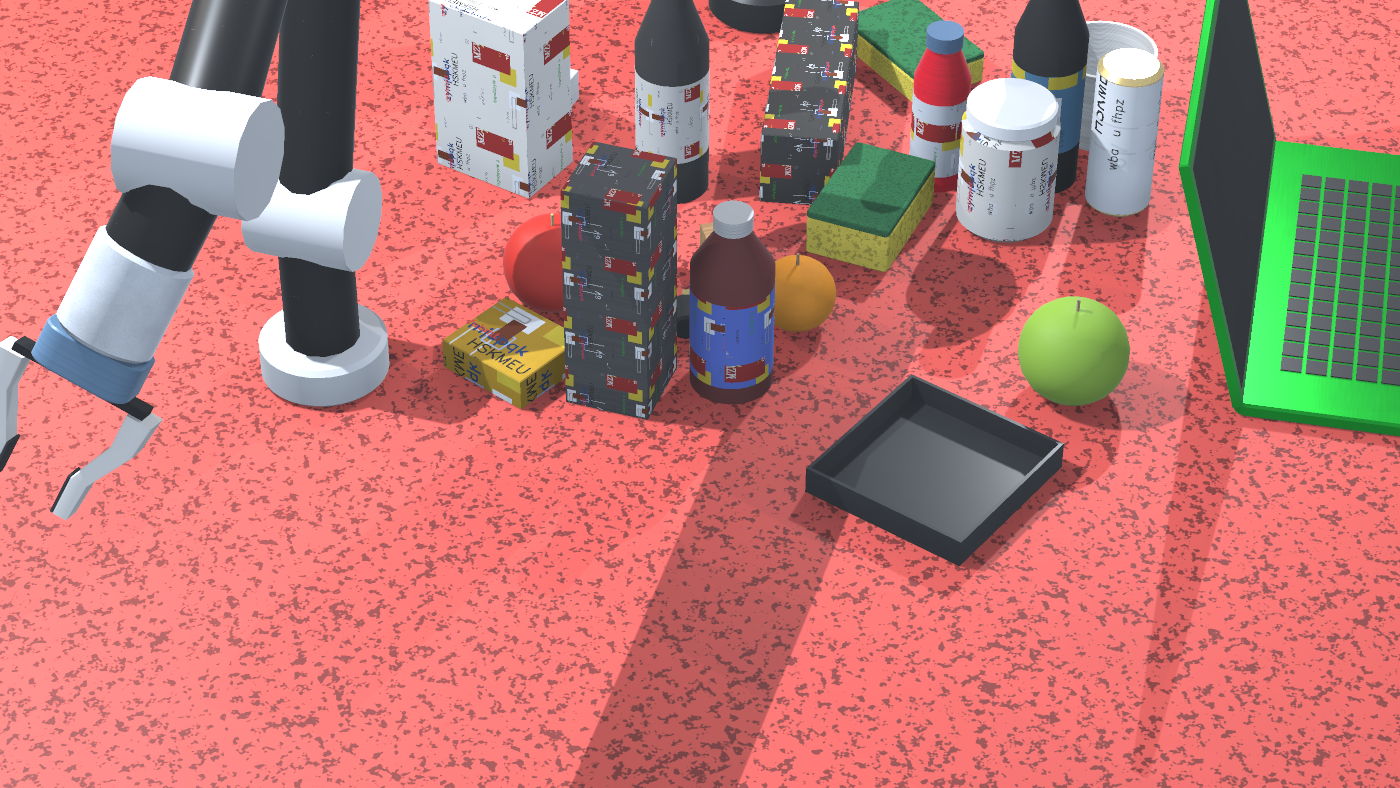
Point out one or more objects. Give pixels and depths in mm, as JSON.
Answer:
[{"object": "can", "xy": [1124, 132], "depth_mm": 2612}, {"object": "bottle", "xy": [732, 310], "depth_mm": 2422}]

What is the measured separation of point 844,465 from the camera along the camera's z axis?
241.9 centimetres

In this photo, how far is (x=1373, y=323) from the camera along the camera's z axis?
253.9cm

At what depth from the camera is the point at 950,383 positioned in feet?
8.202

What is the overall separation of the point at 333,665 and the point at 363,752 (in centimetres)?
8.8

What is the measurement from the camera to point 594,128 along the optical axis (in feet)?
9.068

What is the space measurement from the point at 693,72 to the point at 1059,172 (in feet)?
1.043

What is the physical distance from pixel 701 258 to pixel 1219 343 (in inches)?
15.35

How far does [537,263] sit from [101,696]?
50.6 centimetres

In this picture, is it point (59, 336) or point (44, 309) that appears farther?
point (44, 309)

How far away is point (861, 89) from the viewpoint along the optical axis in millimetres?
2812

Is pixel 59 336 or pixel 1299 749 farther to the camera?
pixel 1299 749

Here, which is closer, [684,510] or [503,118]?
[684,510]

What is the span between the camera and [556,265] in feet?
8.257

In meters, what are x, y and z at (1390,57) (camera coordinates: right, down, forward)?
(0.602, -0.293, 2.854)

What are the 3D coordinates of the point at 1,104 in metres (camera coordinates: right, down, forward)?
(-0.595, -0.246, 2.788)

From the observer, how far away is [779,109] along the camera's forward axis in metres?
2.668

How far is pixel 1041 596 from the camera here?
231.4 centimetres
